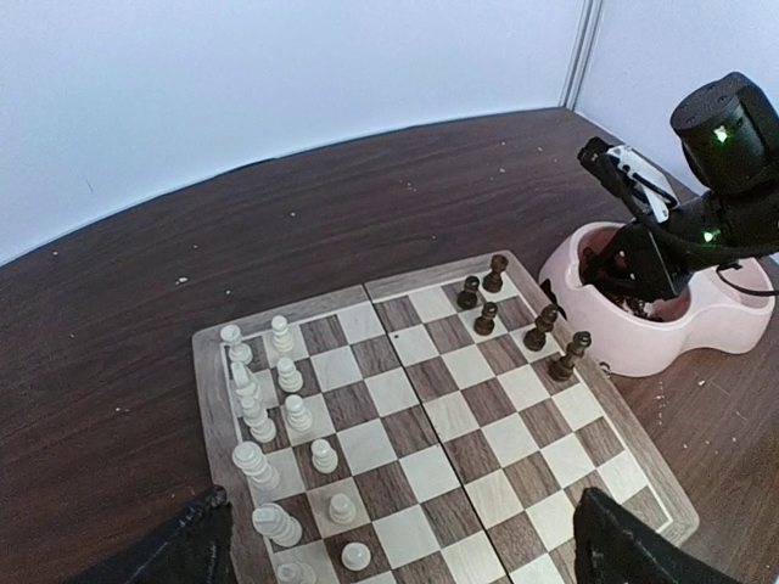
(1) Could you tell me how far to the left or right the checkered board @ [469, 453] is from the fingers, in millimetres?
Solution: 40 millimetres right
(2) What is the projected distance from the fingertips to the checkered board along the approach direction, in millimetres?
Solution: roughly 120 millimetres
